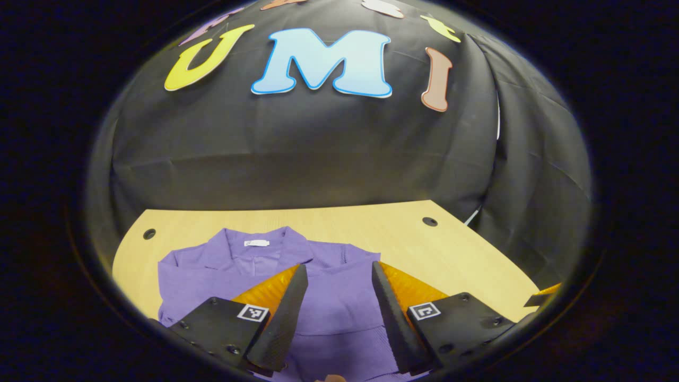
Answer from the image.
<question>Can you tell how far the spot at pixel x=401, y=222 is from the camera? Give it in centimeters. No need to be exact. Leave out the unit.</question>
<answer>50</answer>
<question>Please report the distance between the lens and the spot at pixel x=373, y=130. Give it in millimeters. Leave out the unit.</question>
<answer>462</answer>
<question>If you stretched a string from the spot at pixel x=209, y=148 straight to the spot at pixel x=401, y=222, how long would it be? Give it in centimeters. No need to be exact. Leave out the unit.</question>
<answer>64</answer>
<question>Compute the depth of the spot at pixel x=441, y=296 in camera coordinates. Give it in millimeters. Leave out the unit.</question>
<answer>72</answer>
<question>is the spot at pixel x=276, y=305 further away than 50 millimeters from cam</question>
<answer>yes</answer>
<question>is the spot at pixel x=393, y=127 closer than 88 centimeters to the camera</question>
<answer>yes</answer>
